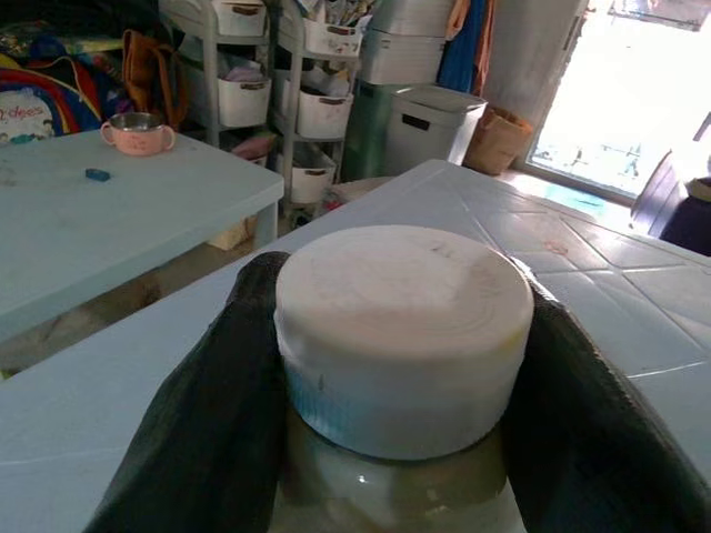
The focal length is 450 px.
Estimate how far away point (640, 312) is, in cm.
36.1
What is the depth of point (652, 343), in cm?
32.8
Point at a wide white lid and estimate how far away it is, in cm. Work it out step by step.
Position in the image: (403, 321)
Edge pixels: (280, 342), (524, 342)
Apparent size = 524 − 280 = 244 px
True size ≈ 3.3 cm
Depth = focal length × true size / apparent size = 450 × 3.3 / 244 = 6.1 cm
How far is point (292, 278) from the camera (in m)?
0.066
